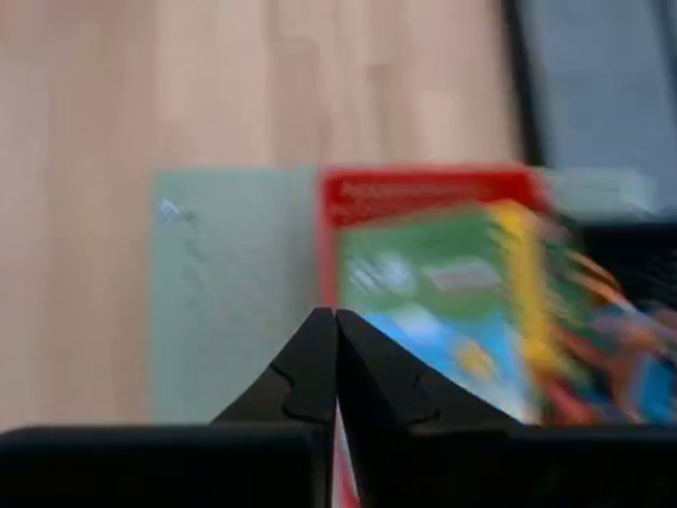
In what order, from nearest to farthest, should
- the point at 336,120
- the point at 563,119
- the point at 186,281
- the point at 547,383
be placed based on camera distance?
the point at 547,383 < the point at 186,281 < the point at 336,120 < the point at 563,119

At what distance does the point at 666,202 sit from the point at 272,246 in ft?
5.806

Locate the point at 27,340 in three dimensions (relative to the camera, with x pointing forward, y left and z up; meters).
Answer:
(0.332, 0.241, -0.067)

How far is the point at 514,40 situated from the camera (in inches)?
18.52

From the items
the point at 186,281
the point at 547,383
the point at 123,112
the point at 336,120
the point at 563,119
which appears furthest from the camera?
the point at 563,119

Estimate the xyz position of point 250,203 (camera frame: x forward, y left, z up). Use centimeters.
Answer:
(25.4, 5.0, 2.8)

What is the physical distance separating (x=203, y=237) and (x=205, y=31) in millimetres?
253

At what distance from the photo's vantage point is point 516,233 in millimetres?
213

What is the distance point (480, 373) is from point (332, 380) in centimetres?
12.9

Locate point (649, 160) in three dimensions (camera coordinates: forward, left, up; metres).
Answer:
(1.627, -1.035, 0.315)

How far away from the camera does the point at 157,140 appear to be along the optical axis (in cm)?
37.9

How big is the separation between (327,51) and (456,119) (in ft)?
0.452

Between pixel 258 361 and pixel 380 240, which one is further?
pixel 258 361

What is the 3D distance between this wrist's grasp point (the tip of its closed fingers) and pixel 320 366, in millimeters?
35

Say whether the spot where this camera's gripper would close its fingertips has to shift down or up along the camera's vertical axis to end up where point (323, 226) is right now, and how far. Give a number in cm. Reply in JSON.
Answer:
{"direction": "up", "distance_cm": 3.1}

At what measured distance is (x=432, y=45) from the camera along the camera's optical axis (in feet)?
1.493

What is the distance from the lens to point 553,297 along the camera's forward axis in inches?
8.41

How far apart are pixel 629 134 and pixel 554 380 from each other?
1.728 meters

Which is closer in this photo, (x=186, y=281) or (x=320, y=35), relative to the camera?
(x=186, y=281)

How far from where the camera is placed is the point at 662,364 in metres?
0.252

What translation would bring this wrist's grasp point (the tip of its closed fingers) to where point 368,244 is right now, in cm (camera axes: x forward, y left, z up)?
(10.3, -1.3, 2.2)

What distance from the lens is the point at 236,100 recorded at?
40.0cm

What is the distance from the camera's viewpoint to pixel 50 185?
1.155 feet

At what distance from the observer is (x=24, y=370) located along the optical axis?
0.328m

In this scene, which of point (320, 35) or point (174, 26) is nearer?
point (174, 26)

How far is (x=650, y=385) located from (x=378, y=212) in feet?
0.544

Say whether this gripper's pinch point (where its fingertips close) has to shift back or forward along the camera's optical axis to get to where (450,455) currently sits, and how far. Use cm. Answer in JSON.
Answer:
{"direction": "back", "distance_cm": 6.0}
